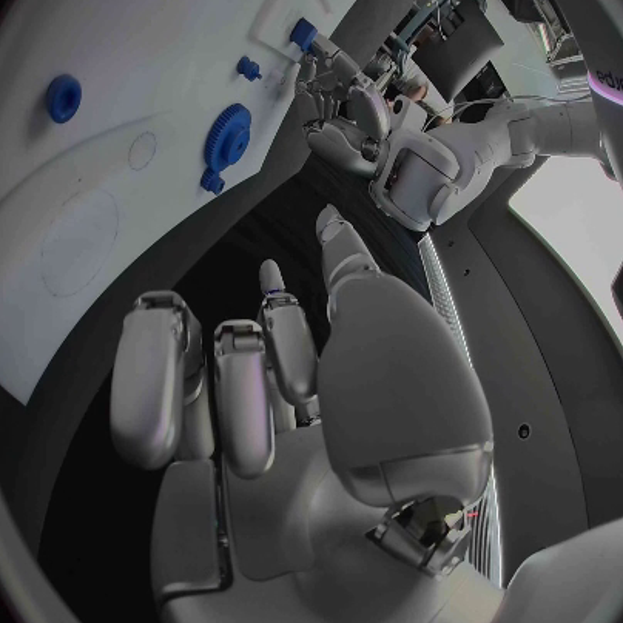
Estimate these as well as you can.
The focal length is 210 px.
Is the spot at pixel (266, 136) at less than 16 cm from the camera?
no
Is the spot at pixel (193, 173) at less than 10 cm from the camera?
no
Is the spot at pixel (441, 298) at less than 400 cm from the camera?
yes
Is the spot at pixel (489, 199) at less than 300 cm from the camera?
yes
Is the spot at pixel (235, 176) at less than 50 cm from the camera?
yes
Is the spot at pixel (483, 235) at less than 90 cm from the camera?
no
